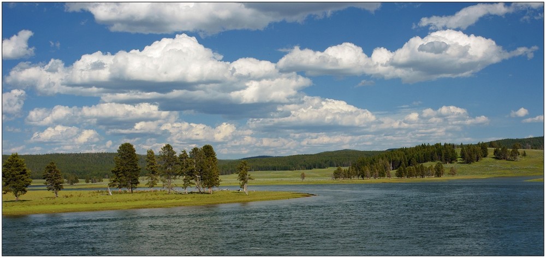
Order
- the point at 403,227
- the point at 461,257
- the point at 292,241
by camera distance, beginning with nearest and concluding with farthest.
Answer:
1. the point at 461,257
2. the point at 292,241
3. the point at 403,227

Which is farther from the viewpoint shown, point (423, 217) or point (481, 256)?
point (423, 217)

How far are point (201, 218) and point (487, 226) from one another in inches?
1659

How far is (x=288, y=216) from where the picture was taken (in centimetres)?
7850

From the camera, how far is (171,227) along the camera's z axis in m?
67.2

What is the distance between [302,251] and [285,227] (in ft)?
55.8

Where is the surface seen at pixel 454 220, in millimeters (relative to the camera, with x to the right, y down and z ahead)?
(26557, 13298, 71125)

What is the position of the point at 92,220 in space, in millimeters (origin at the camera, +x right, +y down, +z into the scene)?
(-28268, 14283, 75938)

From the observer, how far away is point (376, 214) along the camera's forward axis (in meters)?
79.6

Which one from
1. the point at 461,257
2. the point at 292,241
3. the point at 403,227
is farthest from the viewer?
the point at 403,227

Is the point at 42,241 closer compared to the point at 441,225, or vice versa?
the point at 42,241

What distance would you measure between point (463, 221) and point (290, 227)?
25.0m

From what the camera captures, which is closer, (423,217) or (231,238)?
(231,238)

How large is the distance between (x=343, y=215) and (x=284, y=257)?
1398 inches

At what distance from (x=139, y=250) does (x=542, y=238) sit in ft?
143

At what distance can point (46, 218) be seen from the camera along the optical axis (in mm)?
79188

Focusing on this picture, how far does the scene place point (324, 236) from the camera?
56.6 m

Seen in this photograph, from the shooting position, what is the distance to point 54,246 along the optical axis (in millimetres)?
52750

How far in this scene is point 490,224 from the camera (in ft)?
214

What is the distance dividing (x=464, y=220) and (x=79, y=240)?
51.9 metres

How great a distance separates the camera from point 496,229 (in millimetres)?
60594

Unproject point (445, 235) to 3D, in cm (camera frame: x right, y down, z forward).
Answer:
(2011, 1239, 5675)

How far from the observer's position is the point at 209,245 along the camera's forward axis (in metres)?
52.4
